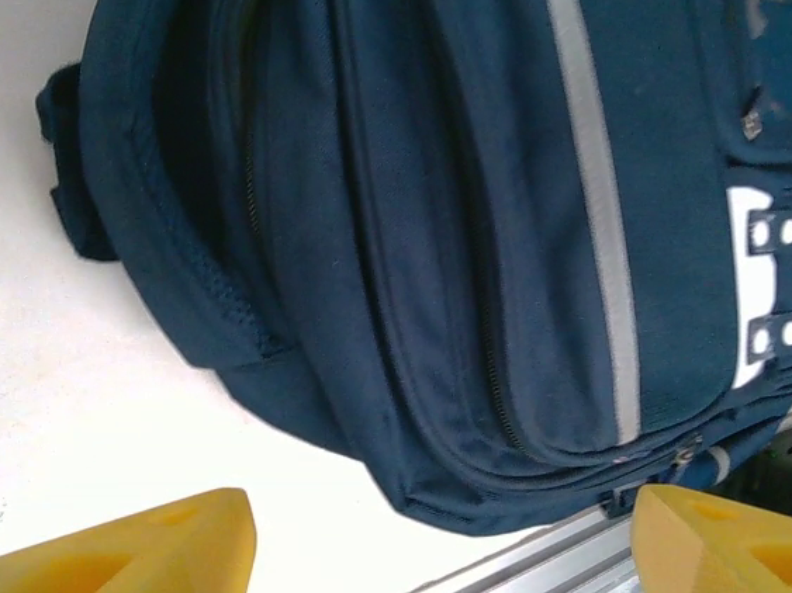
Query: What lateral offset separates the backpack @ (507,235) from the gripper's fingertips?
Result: Right: 0.022 metres.
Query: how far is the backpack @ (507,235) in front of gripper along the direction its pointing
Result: 0.111 metres.
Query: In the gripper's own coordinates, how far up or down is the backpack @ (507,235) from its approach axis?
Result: Up: 0.010 metres.
